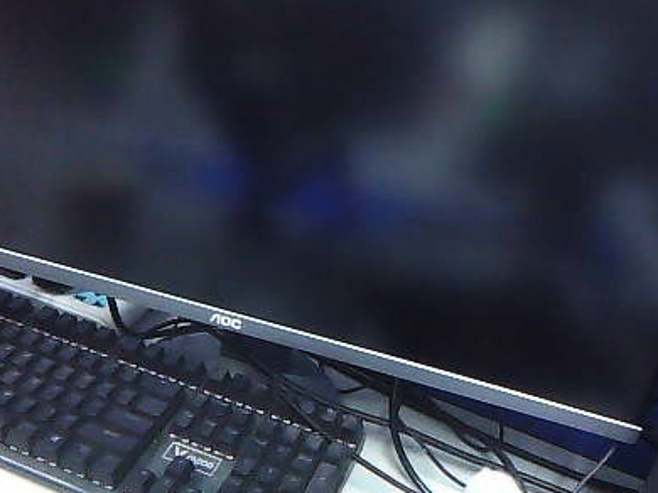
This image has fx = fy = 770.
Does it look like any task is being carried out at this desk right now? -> No clear task is under way; the camera just seems to be looking over a computer desk.
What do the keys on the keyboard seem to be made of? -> The keys look like they are made of dark plastic.
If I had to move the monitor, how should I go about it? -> Hold it firmly by its frame with both hands, avoid pressing on the screen, and check that no cables are caught.
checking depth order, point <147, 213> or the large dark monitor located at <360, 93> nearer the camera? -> the large dark monitor located at <360, 93>
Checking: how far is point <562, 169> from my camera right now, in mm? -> 460 mm
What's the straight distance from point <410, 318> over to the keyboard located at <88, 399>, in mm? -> 270 mm
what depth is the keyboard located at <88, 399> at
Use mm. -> 632 mm
